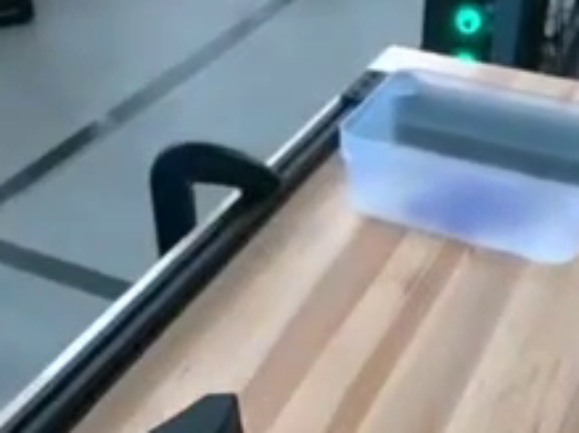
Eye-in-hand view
Prompt: the depth at the point at (149, 260)?
Response: 207.6 cm

Prompt: Distance of the point at (165, 326) from the lens?
Response: 53.5 cm

Prompt: Range to the point at (43, 220)?
Response: 224.1 cm

Prompt: Which is closer to where the photo was taken from, the point at (189, 172) or the point at (112, 154)?
Response: The point at (189, 172)

Prompt: In this picture, how far from the camera is the point at (22, 418)?
Response: 45.8 cm

Prompt: Depth estimate for the point at (215, 249), please.
Response: 58.7 cm

Prompt: Between the point at (149, 260) and the point at (43, 220), how far is it?
Response: 34.6 cm

